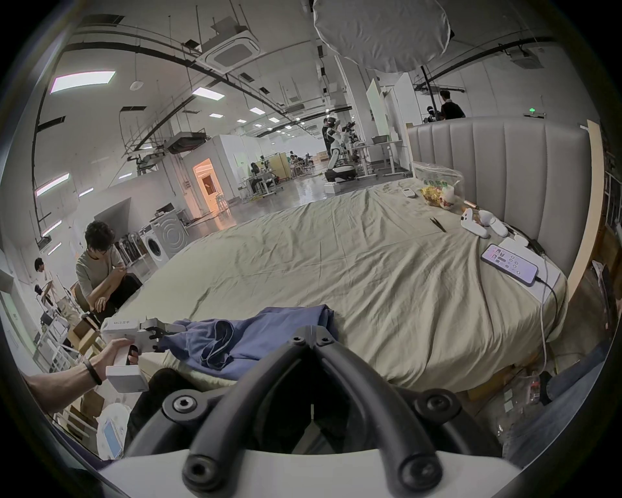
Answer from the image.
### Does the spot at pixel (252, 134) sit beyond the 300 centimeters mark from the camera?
yep

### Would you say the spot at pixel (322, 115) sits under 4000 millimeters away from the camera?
nope

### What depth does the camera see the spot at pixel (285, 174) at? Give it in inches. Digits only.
270.4

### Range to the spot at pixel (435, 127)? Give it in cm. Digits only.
62.4

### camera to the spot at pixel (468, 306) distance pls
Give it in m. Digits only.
0.264

